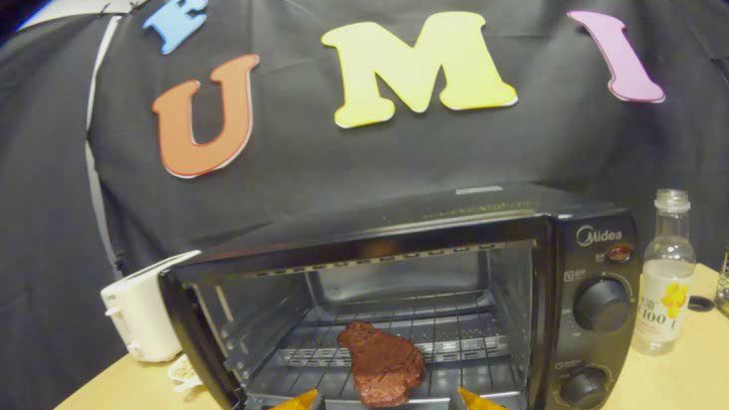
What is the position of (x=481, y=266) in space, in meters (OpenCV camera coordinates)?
(0.169, 0.095, 0.429)

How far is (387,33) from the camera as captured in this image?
594mm

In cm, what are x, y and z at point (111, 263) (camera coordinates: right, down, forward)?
(-69.6, 12.6, 65.4)

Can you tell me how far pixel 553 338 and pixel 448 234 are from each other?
104 millimetres

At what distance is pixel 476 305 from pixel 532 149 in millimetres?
358

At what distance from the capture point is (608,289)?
0.467 ft

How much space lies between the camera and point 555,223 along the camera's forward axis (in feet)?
0.51

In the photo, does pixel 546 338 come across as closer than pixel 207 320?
Yes

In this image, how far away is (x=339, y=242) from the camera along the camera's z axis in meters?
0.20

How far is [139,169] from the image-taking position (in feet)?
2.29

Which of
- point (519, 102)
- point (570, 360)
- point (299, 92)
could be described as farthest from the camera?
point (299, 92)

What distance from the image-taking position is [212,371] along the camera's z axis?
0.23 m

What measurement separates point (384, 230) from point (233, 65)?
0.68 meters

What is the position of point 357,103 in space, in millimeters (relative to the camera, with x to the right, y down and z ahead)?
(-17, -231, 609)

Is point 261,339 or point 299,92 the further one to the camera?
point 299,92

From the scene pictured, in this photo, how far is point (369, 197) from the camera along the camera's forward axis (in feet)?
1.99

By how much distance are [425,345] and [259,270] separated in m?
0.22

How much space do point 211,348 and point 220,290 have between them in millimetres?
65

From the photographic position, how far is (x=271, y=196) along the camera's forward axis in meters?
0.64

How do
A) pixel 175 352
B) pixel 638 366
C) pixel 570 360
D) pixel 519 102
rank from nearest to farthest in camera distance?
pixel 570 360, pixel 638 366, pixel 175 352, pixel 519 102

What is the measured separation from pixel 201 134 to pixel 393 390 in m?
0.70

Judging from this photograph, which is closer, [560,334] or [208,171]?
[560,334]

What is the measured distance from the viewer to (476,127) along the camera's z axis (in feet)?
1.86
